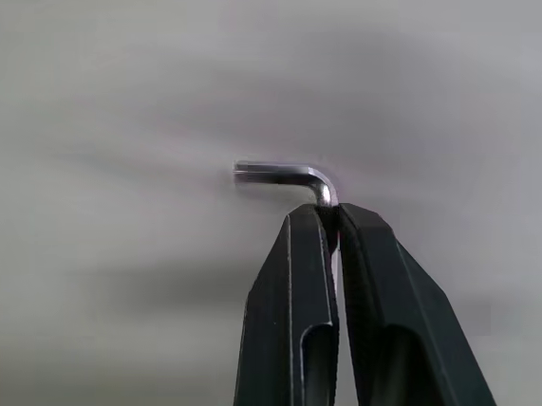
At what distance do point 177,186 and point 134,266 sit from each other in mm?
24

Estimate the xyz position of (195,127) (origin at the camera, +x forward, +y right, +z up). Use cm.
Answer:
(10.6, -2.1, 2.1)

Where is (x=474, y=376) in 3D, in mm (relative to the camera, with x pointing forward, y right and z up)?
(56, 31, -26)

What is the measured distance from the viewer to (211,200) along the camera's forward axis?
0.341ft

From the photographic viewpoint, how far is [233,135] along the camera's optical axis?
108 millimetres

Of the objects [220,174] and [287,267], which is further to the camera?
[220,174]

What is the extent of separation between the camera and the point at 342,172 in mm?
113

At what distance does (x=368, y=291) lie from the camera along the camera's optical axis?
65 millimetres

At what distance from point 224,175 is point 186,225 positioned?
1.8 centimetres

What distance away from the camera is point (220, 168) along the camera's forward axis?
0.106 meters

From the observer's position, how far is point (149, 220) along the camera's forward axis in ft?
0.327

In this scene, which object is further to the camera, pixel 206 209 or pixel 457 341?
pixel 206 209

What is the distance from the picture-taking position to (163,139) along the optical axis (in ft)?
0.340

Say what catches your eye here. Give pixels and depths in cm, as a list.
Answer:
- loose hex key (286,173): 10.8 cm

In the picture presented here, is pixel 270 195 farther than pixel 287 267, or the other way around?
pixel 270 195

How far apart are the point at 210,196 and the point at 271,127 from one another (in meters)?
0.027

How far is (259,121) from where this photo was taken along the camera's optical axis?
0.110m
